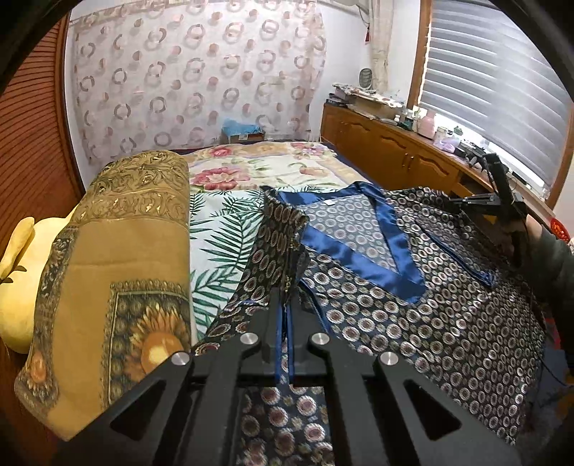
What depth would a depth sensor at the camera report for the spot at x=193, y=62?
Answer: around 1.22 m
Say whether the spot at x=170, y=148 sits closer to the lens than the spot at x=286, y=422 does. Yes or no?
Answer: no
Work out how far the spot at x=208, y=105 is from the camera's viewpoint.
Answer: around 1.53 m
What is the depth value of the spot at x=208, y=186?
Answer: around 0.89 m
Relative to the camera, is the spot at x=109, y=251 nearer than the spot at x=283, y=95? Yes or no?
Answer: yes
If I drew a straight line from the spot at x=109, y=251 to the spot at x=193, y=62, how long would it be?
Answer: around 1.87 m
